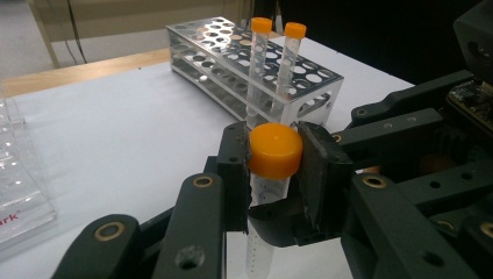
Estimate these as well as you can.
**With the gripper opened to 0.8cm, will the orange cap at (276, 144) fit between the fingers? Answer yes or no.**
No

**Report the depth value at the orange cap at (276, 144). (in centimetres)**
9.4cm

